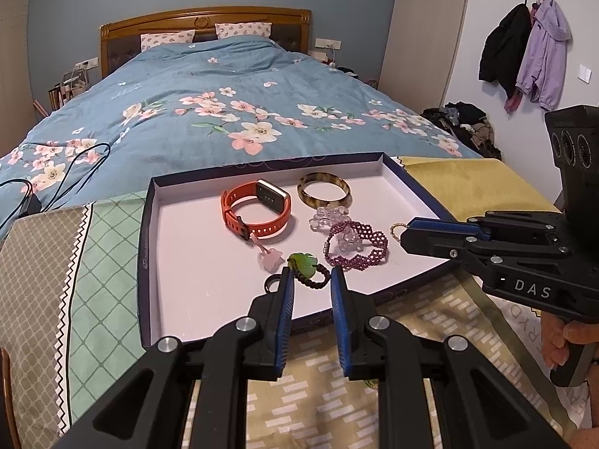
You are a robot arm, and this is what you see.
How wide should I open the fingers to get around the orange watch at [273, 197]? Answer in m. Approximately 0.066 m.
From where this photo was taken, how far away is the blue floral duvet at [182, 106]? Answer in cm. The camera is 58.9 cm from the blue floral duvet at [182, 106].
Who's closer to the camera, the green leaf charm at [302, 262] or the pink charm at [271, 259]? The green leaf charm.
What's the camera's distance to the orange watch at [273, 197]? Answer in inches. 10.2 in, roughly.
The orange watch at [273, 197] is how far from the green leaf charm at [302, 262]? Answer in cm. Roughly 13.8 cm in a straight line.
